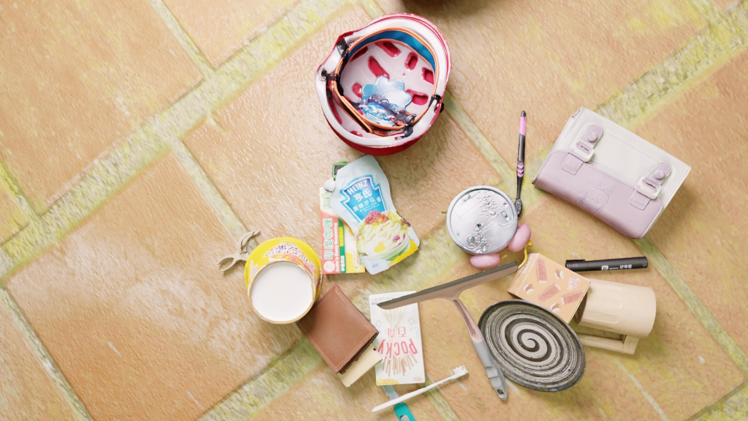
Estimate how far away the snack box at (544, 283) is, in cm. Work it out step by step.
Edges: (518, 270), (580, 302)
Actual size ≈ 11.6 cm
Apparent size = √((580 − 518)² + (302 − 270)²) = 70 px
Focal length ≈ 540 px
Distance from the camera = focal length × actual size / apparent size = 540 × 11.6 / 70 = 89.5 cm
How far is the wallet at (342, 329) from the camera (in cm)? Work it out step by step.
Edges: (313, 305), (359, 355)
Actual size ≈ 11.7 cm
Apparent size = √((359 − 313)² + (355 − 305)²) = 68 px
Distance from the camera = focal length × actual size / apparent size = 540 × 11.7 / 68 = 92.9 cm
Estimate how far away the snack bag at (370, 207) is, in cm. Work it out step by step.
Edges: (336, 163), (390, 267)
Actual size ≈ 20.3 cm
Apparent size = √((390 − 336)² + (267 − 163)²) = 117 px
Distance from the camera = focal length × actual size / apparent size = 540 × 20.3 / 117 = 93.7 cm
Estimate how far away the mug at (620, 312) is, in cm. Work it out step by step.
Edges: (577, 310), (653, 325)
Actual size ≈ 12.7 cm
Apparent size = √((653 − 577)² + (325 − 310)²) = 77 px
Distance from the camera = focal length × actual size / apparent size = 540 × 12.7 / 77 = 89.1 cm
